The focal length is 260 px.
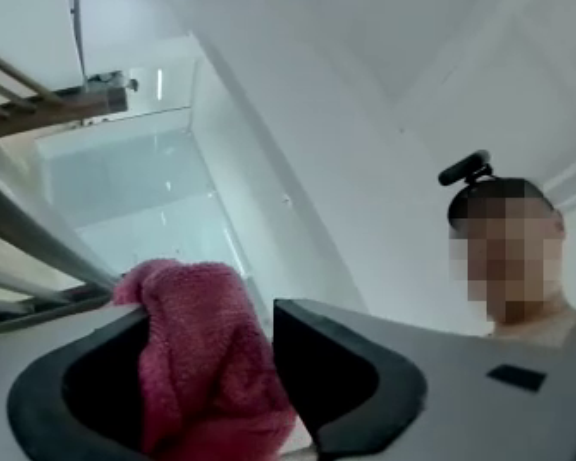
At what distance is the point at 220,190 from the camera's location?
12.164 feet

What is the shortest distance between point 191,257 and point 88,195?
169.1cm

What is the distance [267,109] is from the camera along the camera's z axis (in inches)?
72.68

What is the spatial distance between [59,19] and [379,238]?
2492 millimetres

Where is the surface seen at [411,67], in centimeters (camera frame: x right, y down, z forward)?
(124.1, -144.3, 212.9)

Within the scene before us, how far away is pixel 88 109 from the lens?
1382mm

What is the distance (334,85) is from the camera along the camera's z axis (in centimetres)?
233.8

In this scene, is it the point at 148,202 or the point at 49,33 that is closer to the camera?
the point at 49,33

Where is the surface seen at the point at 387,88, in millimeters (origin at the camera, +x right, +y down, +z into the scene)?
(1074, -1377, 2403)

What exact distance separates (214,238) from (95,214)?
1.657m

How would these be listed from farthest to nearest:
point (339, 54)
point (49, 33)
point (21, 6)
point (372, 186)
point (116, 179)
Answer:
point (116, 179) > point (339, 54) > point (372, 186) > point (49, 33) > point (21, 6)

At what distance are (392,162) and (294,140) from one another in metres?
0.925

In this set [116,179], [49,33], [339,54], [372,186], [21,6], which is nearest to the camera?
[21,6]

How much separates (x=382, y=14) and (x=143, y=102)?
10.581 ft

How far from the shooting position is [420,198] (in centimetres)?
214.3

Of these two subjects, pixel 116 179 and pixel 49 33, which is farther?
pixel 116 179

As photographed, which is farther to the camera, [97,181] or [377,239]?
[97,181]

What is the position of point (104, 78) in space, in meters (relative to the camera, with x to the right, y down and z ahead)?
(-2.175, -1.805, 2.259)

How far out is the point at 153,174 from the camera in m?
3.360

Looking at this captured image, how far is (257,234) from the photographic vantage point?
12.227 ft

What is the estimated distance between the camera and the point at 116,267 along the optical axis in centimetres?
277.2

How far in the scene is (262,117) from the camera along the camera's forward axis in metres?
1.809

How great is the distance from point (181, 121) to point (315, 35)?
240.4 cm
